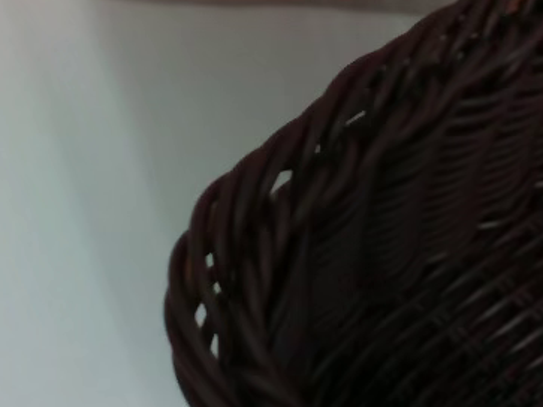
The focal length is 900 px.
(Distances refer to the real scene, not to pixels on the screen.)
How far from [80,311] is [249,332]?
103mm

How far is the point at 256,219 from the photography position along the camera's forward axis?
0.161 meters

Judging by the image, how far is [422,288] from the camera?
0.854ft

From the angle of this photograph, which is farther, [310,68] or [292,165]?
[310,68]

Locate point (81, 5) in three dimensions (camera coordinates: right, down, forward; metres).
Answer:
(-0.056, -0.058, 0.263)

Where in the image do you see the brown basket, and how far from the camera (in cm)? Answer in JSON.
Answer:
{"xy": [434, 328], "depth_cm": 25.8}

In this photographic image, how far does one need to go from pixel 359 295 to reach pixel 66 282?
0.079 m

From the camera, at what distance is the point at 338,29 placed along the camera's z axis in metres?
0.282

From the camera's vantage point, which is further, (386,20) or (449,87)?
(386,20)

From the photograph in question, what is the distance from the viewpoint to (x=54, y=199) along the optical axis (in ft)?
0.815

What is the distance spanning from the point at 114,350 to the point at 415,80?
0.112m

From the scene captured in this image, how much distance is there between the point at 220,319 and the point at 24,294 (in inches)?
4.11

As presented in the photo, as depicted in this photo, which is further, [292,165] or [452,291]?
[452,291]

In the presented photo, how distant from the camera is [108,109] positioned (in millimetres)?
258

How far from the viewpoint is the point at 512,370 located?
26.1 centimetres

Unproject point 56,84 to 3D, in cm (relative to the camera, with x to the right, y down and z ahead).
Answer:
(-6.2, -3.4, 25.6)

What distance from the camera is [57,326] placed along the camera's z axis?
0.789 ft

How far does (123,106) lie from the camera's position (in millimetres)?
259
